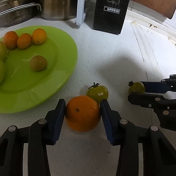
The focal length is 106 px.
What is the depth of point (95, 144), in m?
0.111
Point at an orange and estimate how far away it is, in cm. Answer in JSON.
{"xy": [82, 113], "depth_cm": 10.1}
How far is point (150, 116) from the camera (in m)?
0.136
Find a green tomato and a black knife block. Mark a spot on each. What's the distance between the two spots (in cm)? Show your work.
Green tomato: at (98, 93), depth ≈ 13.0 cm
Black knife block: at (111, 1), depth ≈ 21.3 cm
Offset across the image ≈ 21.5 cm
Depth offset = 21.3 - 13.0 = 8.3 cm
Distance = √(offset across the image² + depth offset²) = √(21.5² + 8.3²) = 23.0 cm
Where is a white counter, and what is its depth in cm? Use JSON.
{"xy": [118, 61], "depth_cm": 20.6}
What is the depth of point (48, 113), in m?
0.091
